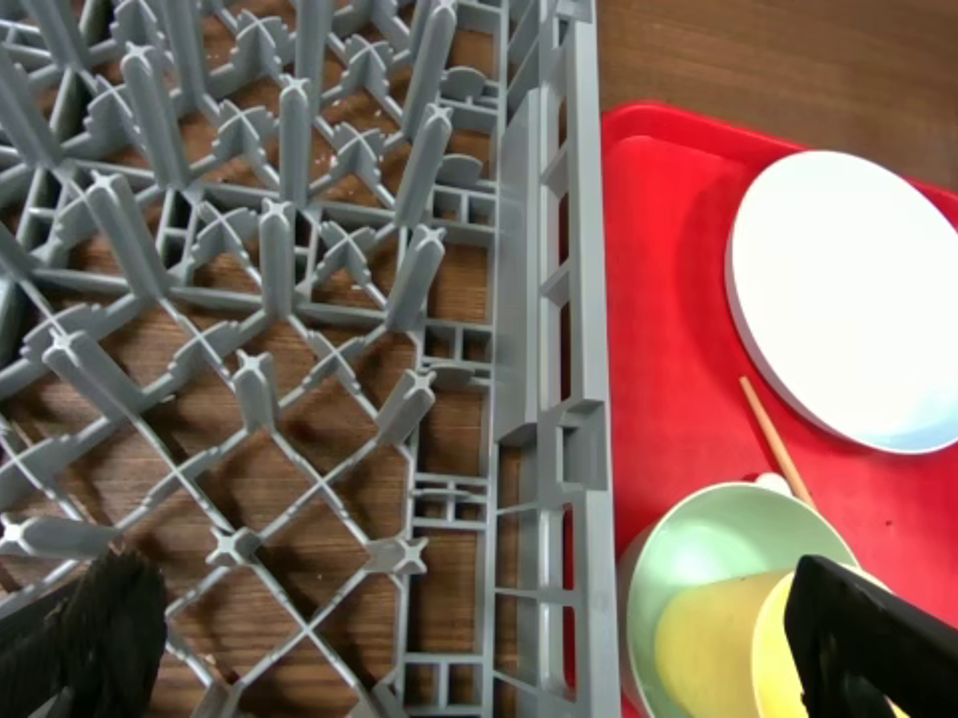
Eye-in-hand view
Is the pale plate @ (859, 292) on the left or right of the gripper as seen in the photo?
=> The pale plate @ (859, 292)? right.
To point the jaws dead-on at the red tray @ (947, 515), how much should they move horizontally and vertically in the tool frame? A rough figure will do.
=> The in-plane displacement from the gripper axis to the red tray @ (947, 515) amounts to 26 cm right and 16 cm down.
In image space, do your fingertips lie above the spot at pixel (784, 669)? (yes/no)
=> Yes.
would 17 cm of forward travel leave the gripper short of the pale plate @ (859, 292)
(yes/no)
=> yes
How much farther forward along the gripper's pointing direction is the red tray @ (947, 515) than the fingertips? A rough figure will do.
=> Still 21 cm.
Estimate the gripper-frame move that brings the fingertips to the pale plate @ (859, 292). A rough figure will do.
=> Measured from the fingertips in the end effector's frame, the pale plate @ (859, 292) lies 23 cm right, 6 cm down and 29 cm forward.
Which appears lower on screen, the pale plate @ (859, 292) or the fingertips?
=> In the image, the fingertips appear lower than the pale plate @ (859, 292).
